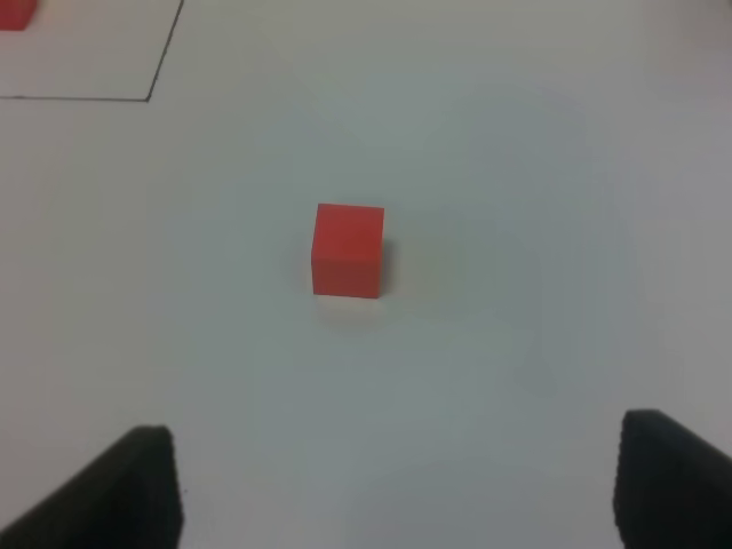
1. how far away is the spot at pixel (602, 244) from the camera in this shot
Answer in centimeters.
~44.7 centimeters
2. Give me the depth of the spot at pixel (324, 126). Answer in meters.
~0.510 meters
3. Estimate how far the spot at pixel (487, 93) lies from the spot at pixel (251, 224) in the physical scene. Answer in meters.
~0.217 meters
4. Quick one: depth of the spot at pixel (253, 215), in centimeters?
~45.6 centimeters
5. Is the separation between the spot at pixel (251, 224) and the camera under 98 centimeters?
yes
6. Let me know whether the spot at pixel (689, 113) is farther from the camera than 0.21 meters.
yes
